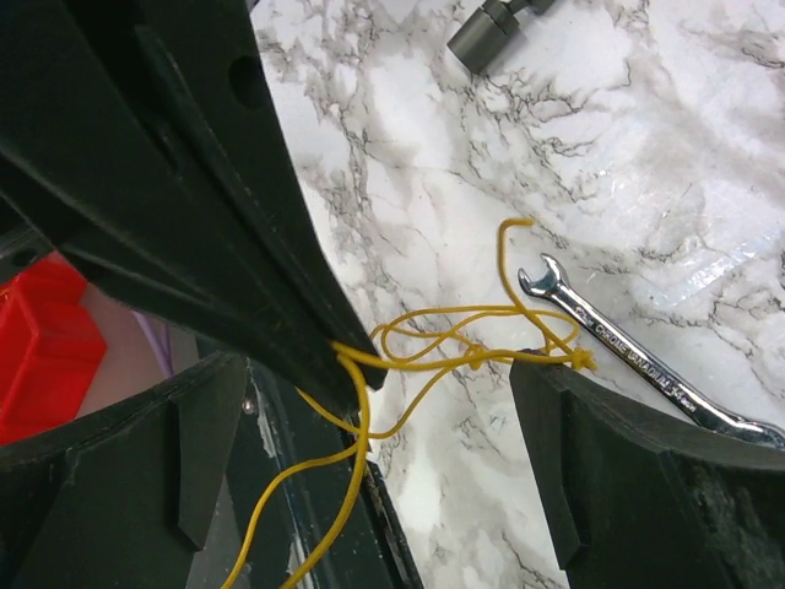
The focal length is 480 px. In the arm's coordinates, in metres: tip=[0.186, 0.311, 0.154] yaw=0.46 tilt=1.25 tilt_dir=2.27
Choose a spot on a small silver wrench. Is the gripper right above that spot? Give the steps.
Small silver wrench: pixel (555, 288)
Going straight down, the gripper lands at: (376, 360)
Error right in the image ≈ 0.018 m
Error up in the image ≈ 0.057 m
Image right, in the arm's axes = (cos(yaw), sin(yaw)) = (cos(0.46), sin(0.46)) = (0.896, 0.444)
Image up, in the arm's axes = (-sin(yaw), cos(yaw)) = (-0.444, 0.896)
Move = error right · image right + error up · image up = 0.018 · (0.896, 0.444) + 0.057 · (-0.444, 0.896) = (-0.009, 0.059) m
Target = tip + move = (0.186, 0.311) + (-0.009, 0.059) = (0.177, 0.370) m
Length of the move = √((-0.009)² + 0.059²) = 0.060 m
Lined up (within 0.02 m)? 0.060 ≥ 0.02, so no
